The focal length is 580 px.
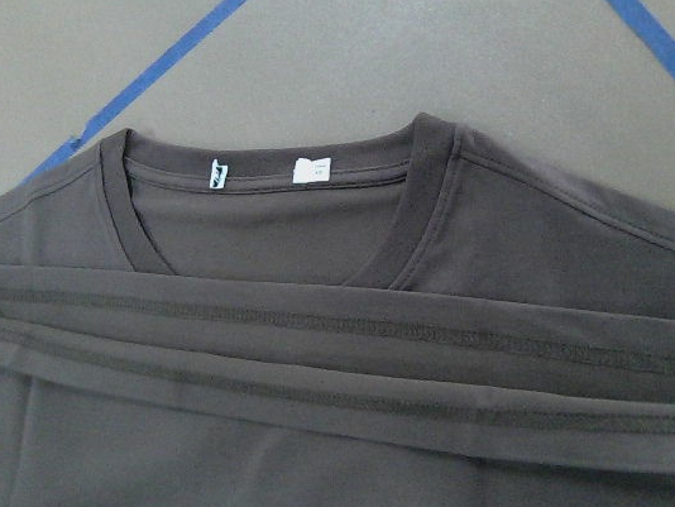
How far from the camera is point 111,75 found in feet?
1.123

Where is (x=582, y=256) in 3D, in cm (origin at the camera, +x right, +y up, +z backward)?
(10.4, -0.1, -24.8)

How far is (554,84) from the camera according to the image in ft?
0.845

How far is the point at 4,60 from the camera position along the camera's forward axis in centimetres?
37.3

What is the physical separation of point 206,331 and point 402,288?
0.105m

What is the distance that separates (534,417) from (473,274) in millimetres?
66

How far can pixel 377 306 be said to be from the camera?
271 millimetres

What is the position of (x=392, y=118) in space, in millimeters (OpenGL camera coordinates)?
(27, 66, -282)

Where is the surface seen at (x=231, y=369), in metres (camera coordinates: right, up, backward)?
(-0.053, -0.058, -0.295)

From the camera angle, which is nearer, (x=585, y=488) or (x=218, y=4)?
(x=585, y=488)

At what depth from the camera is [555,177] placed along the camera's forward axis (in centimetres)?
25.4

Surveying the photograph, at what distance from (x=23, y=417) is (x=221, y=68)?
0.230m

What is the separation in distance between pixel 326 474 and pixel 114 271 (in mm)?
161

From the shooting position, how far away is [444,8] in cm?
27.8

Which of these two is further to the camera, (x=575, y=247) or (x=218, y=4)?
(x=218, y=4)

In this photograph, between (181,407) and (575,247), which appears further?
(181,407)

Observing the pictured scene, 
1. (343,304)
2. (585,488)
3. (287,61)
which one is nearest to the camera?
(585,488)

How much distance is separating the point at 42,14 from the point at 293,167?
0.204m

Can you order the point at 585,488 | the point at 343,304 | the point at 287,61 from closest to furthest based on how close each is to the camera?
the point at 585,488, the point at 343,304, the point at 287,61

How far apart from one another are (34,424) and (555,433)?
0.925 ft

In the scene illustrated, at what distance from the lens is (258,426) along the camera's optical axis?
0.949ft

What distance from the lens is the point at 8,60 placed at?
37.1 centimetres

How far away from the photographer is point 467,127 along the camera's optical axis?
0.269 m
